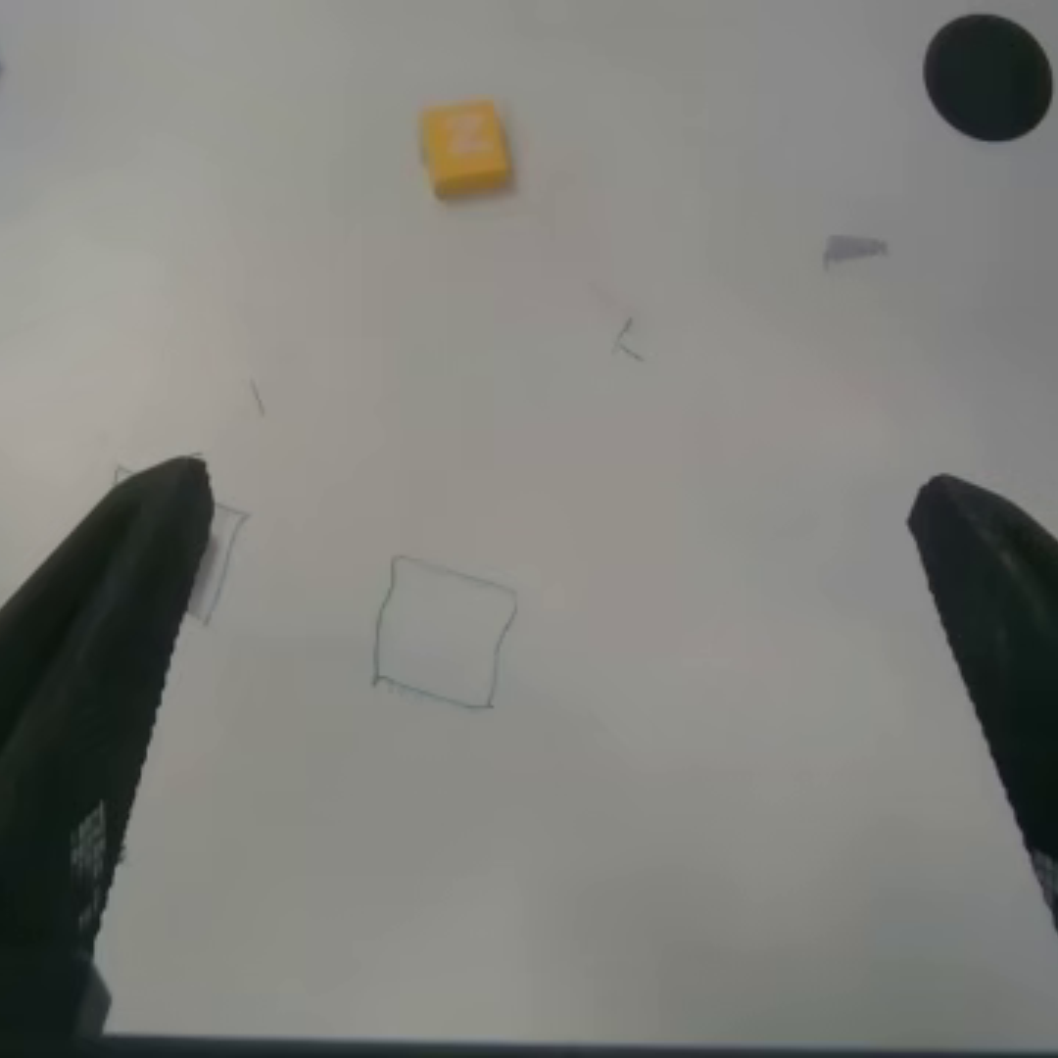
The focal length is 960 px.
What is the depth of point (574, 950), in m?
0.359
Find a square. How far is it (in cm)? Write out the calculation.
Position in the image: (445, 618)
Edge pixels: (380, 617), (500, 649)
Size in the image = sqrt((500 - 380)^2 + (649 - 617)^2) = 124 px
Actual size ≈ 4.7 cm
Depth = focal length * actual size / size in the image = 960 * 4.7 / 124 = 36.4 cm
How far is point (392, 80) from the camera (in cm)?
38.7
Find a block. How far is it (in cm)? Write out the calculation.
Position in the image: (465, 136)
Edge pixels: (458, 103), (473, 193)
Size in the image = sqrt((473 - 458)^2 + (193 - 103)^2) = 91 px
Actual size ≈ 3.5 cm
Depth = focal length * actual size / size in the image = 960 * 3.5 / 91 = 36.9 cm
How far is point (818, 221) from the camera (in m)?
0.398
